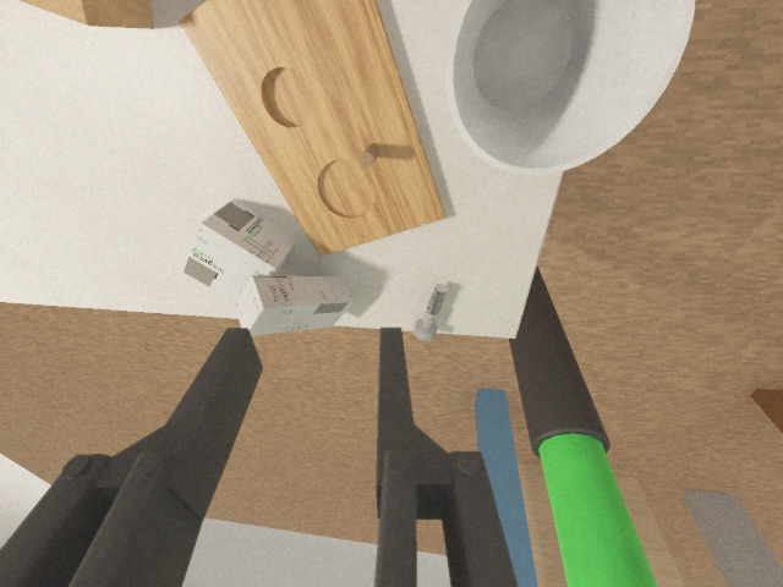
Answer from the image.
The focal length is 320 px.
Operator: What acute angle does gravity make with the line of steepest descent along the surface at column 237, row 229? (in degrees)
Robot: approximately 0 deg
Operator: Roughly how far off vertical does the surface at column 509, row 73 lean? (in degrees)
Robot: approximately 90 deg
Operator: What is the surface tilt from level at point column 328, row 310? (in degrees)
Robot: approximately 43 deg
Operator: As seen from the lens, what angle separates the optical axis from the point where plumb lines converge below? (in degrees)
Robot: approximately 39 deg
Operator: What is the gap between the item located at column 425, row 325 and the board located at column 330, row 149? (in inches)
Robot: approximately 2 in
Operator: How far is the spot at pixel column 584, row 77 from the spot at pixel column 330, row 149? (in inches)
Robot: approximately 6 in
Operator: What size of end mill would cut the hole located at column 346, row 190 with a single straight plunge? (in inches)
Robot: approximately 2 in
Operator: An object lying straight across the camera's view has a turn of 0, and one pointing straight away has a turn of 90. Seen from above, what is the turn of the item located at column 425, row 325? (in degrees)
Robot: approximately 78 deg
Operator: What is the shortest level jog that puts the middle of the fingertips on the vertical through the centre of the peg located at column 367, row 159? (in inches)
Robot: approximately 1 in
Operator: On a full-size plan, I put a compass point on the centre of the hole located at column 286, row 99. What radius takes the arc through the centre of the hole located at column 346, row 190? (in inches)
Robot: approximately 3 in
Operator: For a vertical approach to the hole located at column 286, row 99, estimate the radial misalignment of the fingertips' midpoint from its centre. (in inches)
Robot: approximately 3 in
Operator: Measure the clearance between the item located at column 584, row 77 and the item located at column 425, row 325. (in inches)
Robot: approximately 5 in
